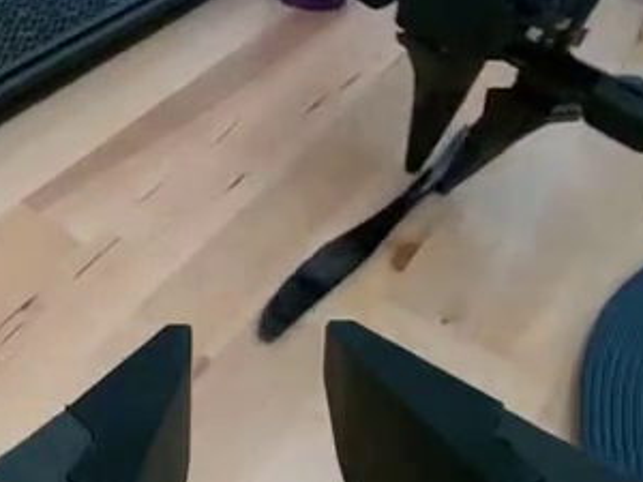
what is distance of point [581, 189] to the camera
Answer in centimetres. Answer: 44.8 cm
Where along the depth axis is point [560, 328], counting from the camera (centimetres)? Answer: 36.6 cm
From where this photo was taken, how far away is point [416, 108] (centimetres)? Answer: 39.4 cm
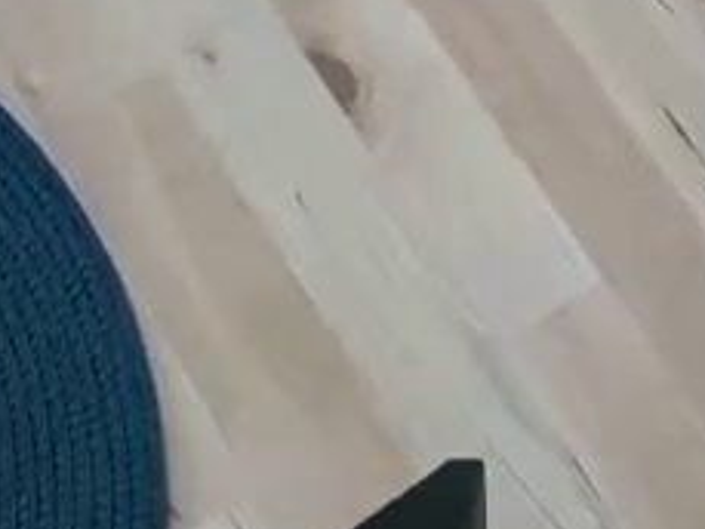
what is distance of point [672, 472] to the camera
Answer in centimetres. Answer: 31.1 cm
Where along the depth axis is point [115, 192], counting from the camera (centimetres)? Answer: 34.2 cm
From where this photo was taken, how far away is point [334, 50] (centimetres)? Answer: 36.2 cm
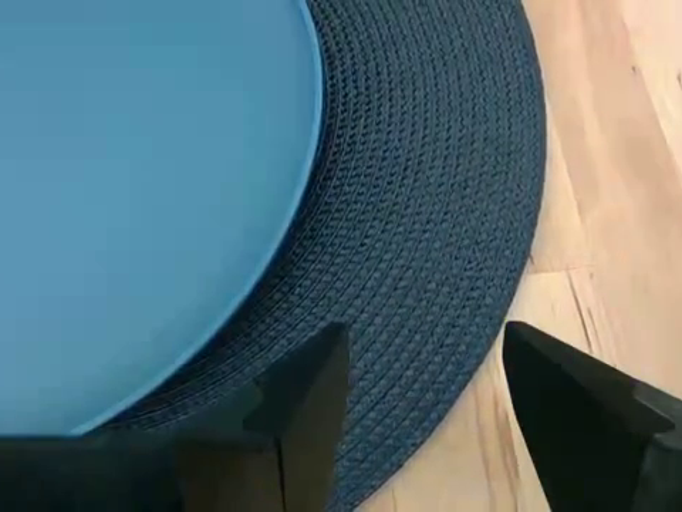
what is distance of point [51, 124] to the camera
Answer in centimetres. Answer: 20.7 cm
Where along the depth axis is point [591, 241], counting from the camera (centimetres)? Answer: 17.2 cm
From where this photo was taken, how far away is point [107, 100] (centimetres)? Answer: 20.7 cm
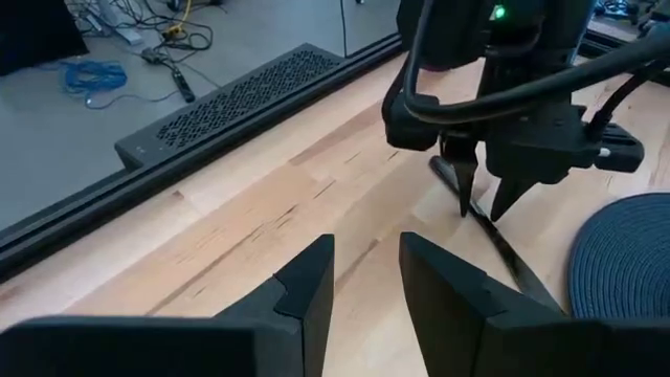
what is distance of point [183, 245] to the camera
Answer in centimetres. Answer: 28.9 cm
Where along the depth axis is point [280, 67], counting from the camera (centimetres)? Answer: 90.0 cm
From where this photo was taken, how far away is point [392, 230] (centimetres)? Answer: 31.4 cm
